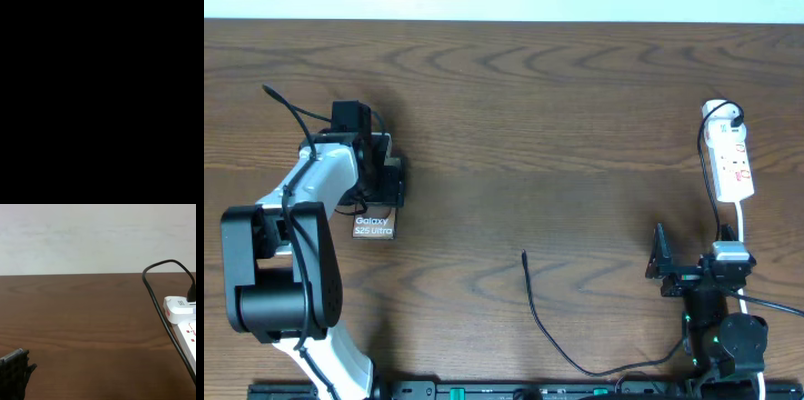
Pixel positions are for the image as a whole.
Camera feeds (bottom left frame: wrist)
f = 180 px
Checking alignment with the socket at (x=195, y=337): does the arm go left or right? Right
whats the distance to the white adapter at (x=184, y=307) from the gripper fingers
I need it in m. About 0.278 m
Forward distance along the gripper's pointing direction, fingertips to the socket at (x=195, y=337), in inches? About 7.2 in
